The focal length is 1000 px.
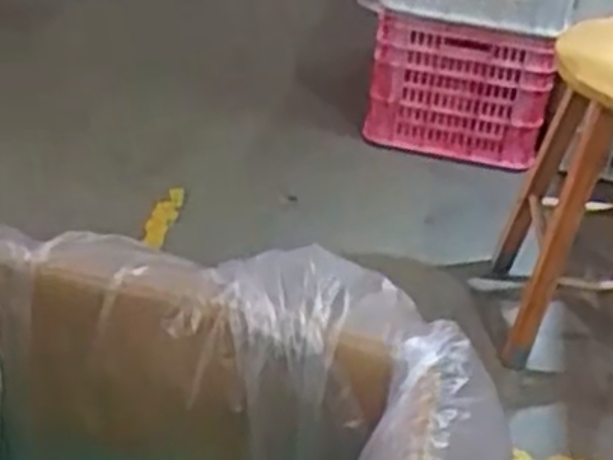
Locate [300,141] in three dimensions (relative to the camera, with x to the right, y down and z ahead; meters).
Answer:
(-0.012, -0.173, 1.963)

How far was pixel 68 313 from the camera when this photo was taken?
0.746 metres

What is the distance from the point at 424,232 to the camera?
1873mm

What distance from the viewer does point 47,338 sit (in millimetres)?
758

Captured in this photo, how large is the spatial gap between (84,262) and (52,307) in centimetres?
4.1

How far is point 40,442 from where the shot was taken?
0.839 metres

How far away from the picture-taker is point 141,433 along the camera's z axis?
792mm

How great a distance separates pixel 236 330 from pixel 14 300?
169 millimetres

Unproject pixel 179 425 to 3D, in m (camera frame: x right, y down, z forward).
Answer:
(-0.097, 0.150, 0.769)

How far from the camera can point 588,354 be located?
63.49 inches

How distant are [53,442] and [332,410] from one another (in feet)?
0.823

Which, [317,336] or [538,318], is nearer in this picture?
[317,336]

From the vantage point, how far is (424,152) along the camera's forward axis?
198.7 cm

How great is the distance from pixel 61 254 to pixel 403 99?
125.8cm

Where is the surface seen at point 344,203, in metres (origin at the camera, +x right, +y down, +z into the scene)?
(0.072, -0.050, 1.893)

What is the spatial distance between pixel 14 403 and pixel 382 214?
1.162 m

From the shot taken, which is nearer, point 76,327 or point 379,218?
point 76,327

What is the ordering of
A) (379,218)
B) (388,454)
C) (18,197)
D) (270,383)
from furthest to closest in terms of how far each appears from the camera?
(379,218) → (18,197) → (270,383) → (388,454)

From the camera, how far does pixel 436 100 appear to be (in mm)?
1916

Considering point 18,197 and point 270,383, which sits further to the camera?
point 18,197

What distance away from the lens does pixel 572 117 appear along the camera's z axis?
1520 mm

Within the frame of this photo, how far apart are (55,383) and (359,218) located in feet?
3.790

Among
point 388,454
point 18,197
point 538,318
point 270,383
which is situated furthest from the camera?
point 18,197
